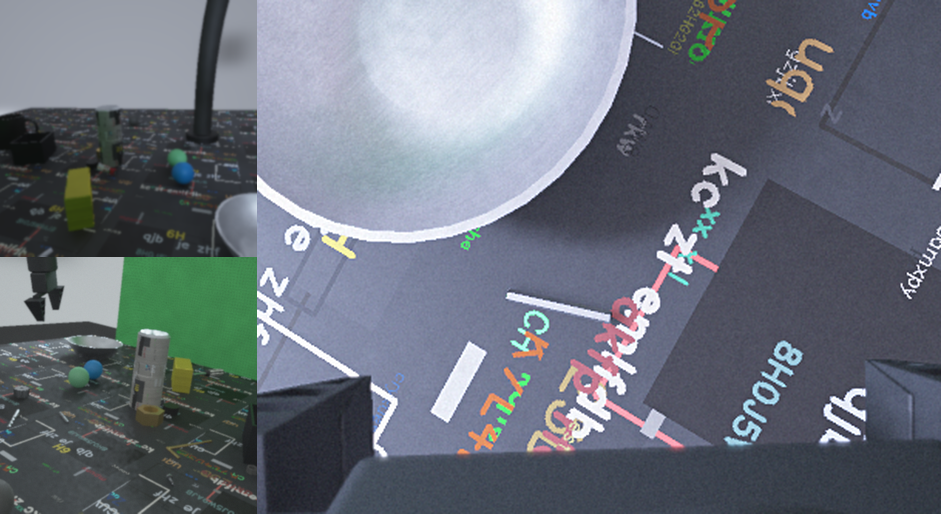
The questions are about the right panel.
Query: How far should the hand move laterally to line up with the bowl?
Result: left: 65 millimetres
Query: how far left-right is the driver bit relative to the hand
Result: left: 13 millimetres
Query: From where this photo was taken, how far away is the bowl?
Result: approx. 269 millimetres
Query: How far in front of the end effector tip, along its axis, is the driver bit?
Result: approx. 101 millimetres
Query: Given the wrist camera frame, should the end effector be moved up or down to point directly at the bowl?
Result: up
